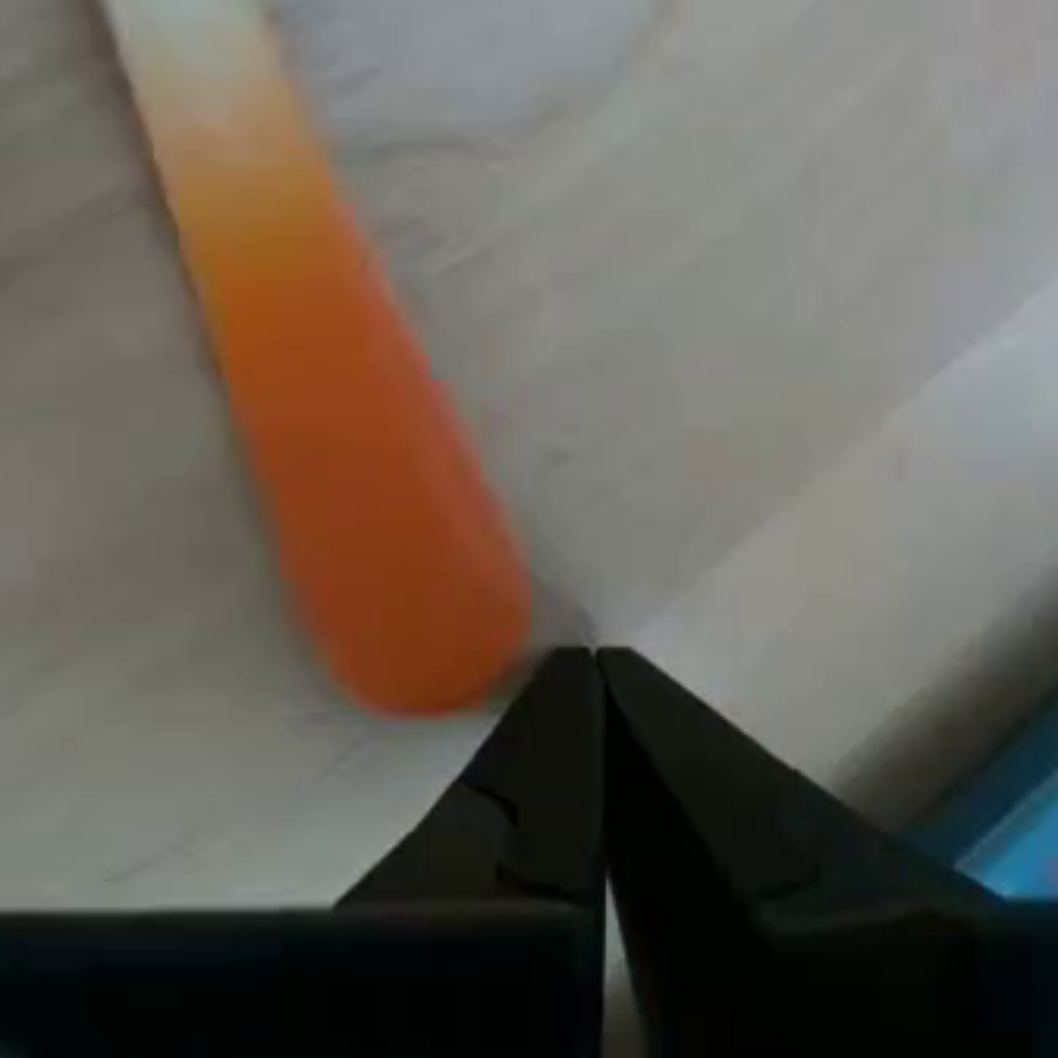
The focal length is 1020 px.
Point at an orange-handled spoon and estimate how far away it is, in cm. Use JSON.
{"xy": [400, 557], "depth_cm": 8.9}
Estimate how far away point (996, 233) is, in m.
0.111
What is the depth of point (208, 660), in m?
0.084
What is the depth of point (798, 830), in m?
0.066
